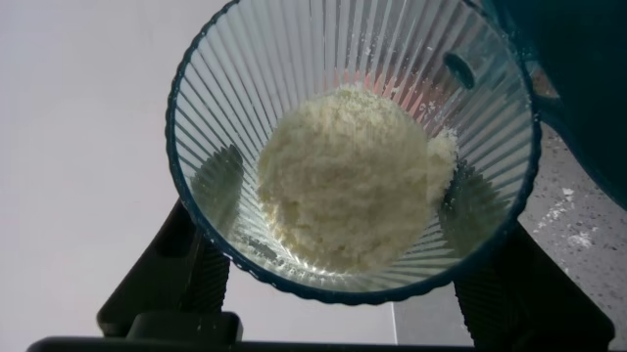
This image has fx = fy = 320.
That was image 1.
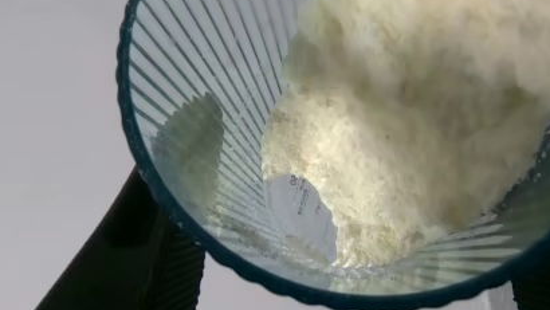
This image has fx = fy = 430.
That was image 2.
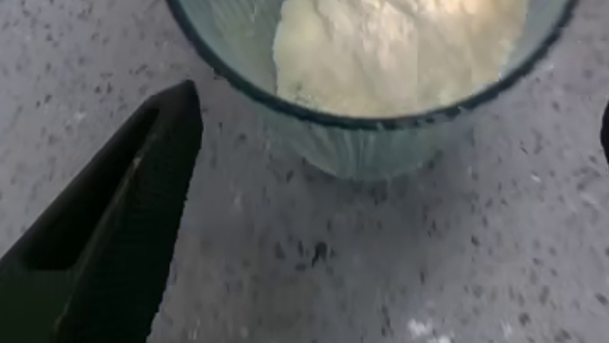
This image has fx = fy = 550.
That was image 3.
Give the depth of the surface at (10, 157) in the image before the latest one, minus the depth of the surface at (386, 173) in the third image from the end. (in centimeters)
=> 33.7 centimeters
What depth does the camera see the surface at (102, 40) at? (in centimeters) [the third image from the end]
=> 32.4 centimeters
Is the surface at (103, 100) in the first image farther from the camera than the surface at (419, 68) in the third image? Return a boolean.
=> true
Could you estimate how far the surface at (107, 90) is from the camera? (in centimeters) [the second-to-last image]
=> 43.7 centimeters
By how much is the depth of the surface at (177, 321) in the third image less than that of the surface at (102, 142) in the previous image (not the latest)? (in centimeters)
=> 25.9 centimeters
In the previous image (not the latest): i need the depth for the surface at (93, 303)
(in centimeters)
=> 7.6 centimeters
